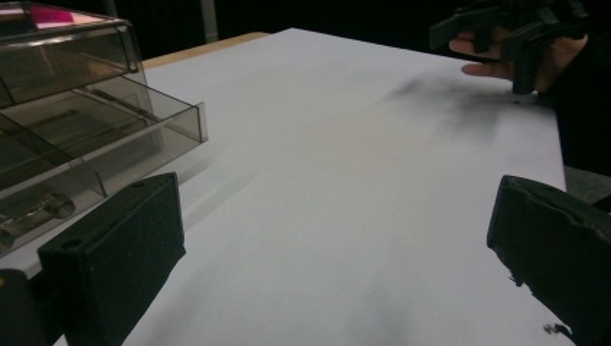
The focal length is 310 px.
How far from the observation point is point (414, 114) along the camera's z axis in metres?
0.36

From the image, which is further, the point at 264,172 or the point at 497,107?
the point at 497,107

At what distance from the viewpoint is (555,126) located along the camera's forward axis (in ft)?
1.17

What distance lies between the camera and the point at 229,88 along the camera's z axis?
1.312 feet

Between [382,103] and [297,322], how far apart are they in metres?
0.30

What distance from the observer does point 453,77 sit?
0.48m

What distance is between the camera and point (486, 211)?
23.3 cm

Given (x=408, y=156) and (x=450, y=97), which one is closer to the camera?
(x=408, y=156)

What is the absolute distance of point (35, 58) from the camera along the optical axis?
177 millimetres

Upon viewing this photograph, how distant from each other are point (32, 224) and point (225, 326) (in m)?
0.10

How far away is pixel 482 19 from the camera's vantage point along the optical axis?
351 millimetres

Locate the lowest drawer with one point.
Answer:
(108,137)

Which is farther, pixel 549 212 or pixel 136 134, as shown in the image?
pixel 136 134

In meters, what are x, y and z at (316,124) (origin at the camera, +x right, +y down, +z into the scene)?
(0.011, -0.051, 0.331)

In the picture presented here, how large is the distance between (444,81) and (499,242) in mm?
436

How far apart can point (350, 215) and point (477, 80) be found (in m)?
0.38

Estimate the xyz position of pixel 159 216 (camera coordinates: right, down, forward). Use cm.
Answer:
(-3.6, 1.1, 7.6)

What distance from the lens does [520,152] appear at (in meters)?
0.31
